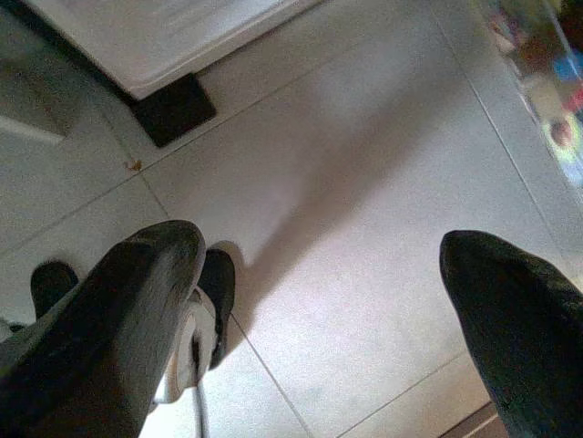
### Pixel (429,134) vs pixel (509,348): how much deeper into the scene is the first? (Unit: cm)
61.6

### What depth does the camera see pixel (219,209) at? (Unit: cm)
63.0

### How far off is pixel (444,15) from whoever took this picture? (Unit: cm)
69.2

### Now determine: pixel (516,329) or pixel (382,327), which is farther from the camera?
pixel (382,327)

